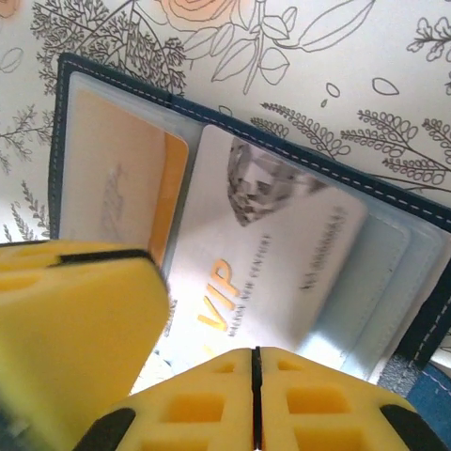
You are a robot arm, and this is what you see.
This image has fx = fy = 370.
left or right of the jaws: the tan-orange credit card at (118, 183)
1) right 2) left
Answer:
2)
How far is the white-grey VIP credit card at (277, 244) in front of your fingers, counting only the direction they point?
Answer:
2 cm
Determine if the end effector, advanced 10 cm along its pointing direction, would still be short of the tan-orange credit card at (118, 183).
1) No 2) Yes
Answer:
1)
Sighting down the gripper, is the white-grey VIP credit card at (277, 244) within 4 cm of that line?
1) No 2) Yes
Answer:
2)
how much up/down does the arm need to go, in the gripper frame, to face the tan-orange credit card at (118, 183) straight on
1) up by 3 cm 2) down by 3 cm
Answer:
1)
